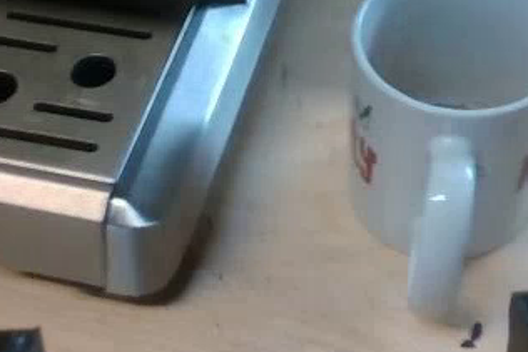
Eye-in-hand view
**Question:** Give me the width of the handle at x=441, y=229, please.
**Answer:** 1.8cm

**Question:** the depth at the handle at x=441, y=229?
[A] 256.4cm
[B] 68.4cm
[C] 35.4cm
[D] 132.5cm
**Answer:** [C]

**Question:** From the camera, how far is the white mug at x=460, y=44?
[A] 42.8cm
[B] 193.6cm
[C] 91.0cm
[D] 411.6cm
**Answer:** [A]

